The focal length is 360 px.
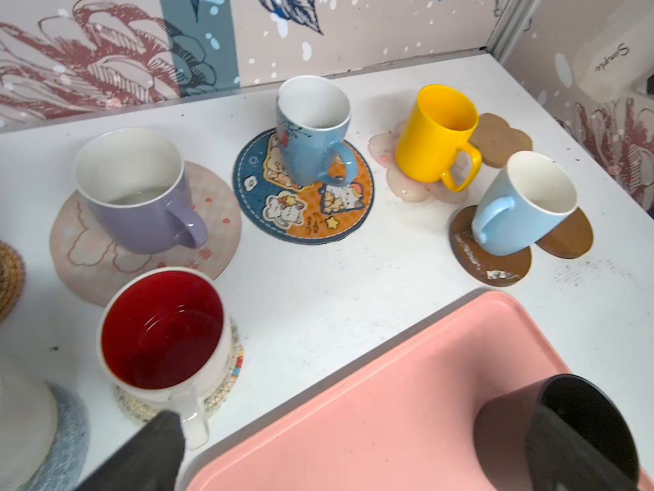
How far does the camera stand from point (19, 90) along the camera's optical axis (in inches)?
16.99

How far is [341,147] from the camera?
37.1 centimetres

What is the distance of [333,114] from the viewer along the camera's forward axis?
1.342 ft

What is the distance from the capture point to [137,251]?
1.207 feet

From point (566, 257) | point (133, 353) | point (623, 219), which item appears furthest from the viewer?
point (623, 219)

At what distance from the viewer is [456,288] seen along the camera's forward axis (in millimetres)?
419

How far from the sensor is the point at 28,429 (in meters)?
0.246

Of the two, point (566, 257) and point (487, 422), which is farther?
point (566, 257)

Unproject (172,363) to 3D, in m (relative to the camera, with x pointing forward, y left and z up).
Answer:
(0.326, 0.132, -0.094)

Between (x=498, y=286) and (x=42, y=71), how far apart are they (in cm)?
59.0

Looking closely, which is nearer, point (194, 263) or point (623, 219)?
point (194, 263)

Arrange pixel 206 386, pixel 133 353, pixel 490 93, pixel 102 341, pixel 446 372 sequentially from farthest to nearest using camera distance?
1. pixel 490 93
2. pixel 446 372
3. pixel 133 353
4. pixel 206 386
5. pixel 102 341

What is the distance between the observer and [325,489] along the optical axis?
30.4cm

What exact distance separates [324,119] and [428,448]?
34.0 cm

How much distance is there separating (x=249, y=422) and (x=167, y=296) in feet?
0.402

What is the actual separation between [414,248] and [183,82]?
388 millimetres

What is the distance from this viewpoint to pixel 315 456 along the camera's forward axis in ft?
1.029

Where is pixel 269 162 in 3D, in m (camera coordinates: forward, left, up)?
(0.461, 0.073, 0.101)

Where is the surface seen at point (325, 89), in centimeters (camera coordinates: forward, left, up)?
(40.0, 0.1, 16.8)

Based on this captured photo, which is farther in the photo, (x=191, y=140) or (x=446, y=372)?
(x=191, y=140)

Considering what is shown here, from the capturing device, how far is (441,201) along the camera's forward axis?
0.482m

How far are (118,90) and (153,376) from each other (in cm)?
36.0

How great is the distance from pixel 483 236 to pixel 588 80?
0.624ft
